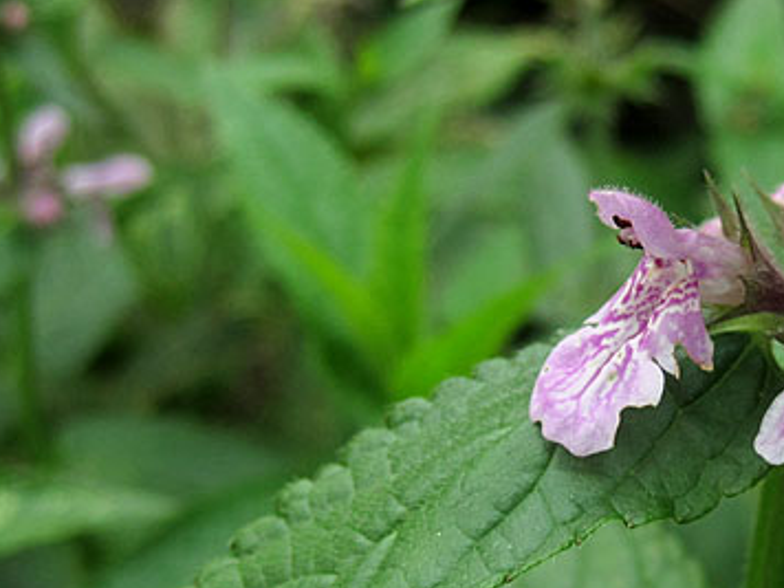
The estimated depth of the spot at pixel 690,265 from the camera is 140 mm.
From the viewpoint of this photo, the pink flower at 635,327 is 139 mm away.
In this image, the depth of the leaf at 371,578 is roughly 135 mm.
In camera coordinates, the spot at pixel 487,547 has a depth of 133 mm.
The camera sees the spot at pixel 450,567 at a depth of 133 mm.
